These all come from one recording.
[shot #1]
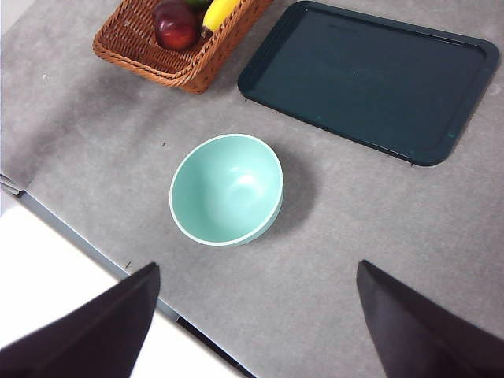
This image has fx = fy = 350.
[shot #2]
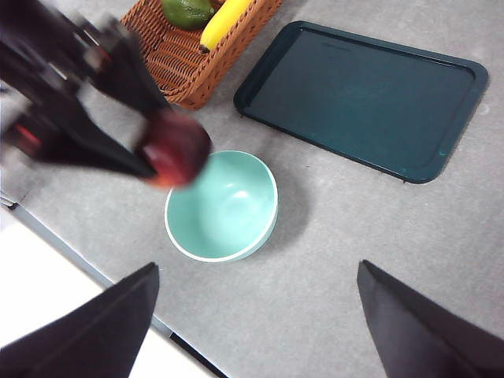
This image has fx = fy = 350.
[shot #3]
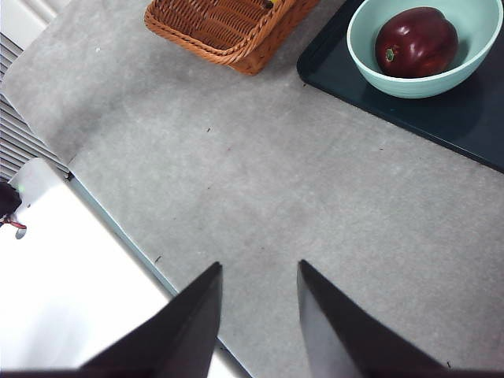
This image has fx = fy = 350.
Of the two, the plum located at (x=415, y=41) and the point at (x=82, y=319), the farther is the point at (x=82, y=319).
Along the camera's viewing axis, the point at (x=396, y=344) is seven centimetres out.
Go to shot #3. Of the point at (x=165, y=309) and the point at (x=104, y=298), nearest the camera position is the point at (x=165, y=309).
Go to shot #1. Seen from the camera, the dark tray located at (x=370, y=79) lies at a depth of forty-one centimetres.
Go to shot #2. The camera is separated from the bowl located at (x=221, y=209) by forty centimetres.
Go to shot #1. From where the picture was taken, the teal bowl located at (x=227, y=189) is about thirty-nine centimetres away.
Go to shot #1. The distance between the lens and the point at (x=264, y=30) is forty-nine centimetres.
